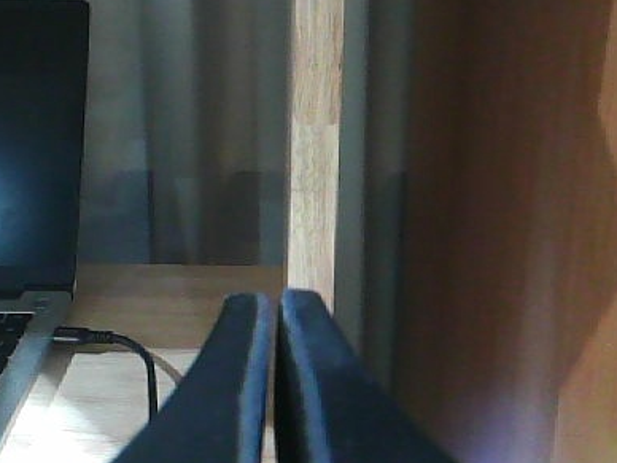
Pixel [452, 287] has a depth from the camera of 0.659m.
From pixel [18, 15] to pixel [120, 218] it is 0.212m.
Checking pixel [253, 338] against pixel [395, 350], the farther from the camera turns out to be pixel [395, 350].
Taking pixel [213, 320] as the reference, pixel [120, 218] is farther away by 0.152m.
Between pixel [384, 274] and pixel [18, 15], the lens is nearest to pixel [18, 15].
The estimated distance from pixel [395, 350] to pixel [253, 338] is 0.720m.
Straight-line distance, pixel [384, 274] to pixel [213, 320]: 0.258m.
